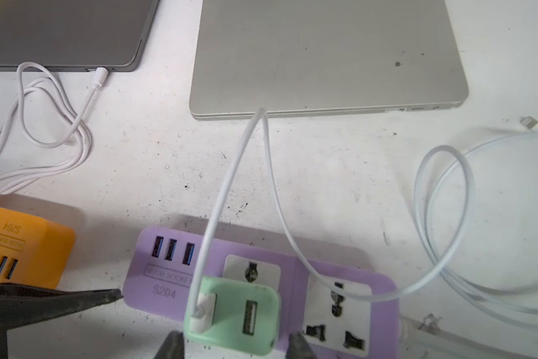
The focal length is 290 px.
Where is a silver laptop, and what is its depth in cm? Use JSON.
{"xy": [324, 32], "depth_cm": 24.9}
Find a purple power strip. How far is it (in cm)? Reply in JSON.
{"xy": [159, 277], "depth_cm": 17.9}
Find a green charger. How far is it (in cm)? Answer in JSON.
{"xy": [242, 306], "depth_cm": 12.5}
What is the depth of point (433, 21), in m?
0.23
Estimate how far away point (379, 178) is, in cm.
21.0
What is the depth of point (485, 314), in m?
0.17
